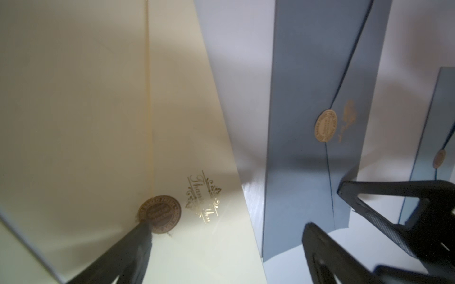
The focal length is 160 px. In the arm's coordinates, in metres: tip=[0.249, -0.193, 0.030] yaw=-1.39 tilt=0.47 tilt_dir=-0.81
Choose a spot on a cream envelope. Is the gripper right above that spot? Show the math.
Cream envelope: pixel (197, 123)
Where the gripper would land: (215, 209)
Offset right in the image: about -0.010 m
Offset up in the image: about 0.060 m
Image right, in the arm's axes = (cos(yaw), sin(yaw)) = (cos(-1.39), sin(-1.39)) = (0.180, -0.984)
Image up, in the arm's axes = (-sin(yaw), cos(yaw)) = (0.984, 0.180)
Move = offset right * image right + offset up * image up = -0.010 * (0.180, -0.984) + 0.060 * (0.984, 0.180) = (0.057, 0.021) m
New position = tip + move = (0.249, -0.193) + (0.057, 0.021) = (0.306, -0.172) m
Length of the move = sqrt(0.057^2 + 0.021^2) = 0.061 m
Lined up (within 0.02 m)? 0.061 >= 0.02, so no
